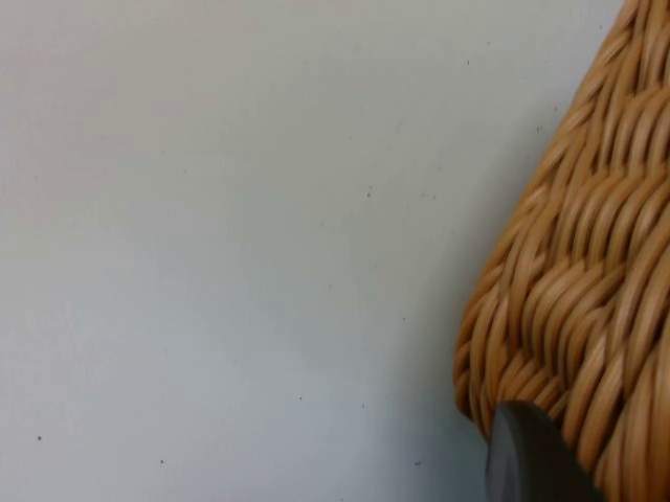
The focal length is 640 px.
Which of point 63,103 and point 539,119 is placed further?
point 539,119

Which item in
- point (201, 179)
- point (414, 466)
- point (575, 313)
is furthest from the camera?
point (414, 466)

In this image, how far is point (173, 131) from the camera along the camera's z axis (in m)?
0.18

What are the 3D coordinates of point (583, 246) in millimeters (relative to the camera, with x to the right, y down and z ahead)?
(56, -4, 147)

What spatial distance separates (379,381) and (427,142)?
3.48 inches

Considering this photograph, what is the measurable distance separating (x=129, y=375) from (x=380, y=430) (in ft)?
0.32

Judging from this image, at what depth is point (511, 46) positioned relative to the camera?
242mm

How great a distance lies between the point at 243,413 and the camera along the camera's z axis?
0.687ft

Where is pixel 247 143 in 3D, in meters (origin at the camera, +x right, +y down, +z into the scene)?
(-0.028, -0.036, 0.194)

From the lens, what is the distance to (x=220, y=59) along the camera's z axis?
186 millimetres

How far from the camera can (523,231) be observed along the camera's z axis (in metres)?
0.16

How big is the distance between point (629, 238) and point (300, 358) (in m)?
0.12

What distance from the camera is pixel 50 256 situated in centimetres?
17.1

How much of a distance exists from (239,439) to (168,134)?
0.326ft

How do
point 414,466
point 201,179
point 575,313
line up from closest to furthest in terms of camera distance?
point 575,313 → point 201,179 → point 414,466

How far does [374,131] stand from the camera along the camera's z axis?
217mm

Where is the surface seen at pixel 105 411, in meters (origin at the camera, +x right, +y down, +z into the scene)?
(-0.067, 0.043, 0.186)

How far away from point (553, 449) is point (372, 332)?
135mm

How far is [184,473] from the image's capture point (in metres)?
0.20

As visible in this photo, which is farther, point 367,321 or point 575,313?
point 367,321

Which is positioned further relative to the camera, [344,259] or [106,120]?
[344,259]

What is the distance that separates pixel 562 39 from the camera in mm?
255

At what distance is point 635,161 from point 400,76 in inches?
3.75
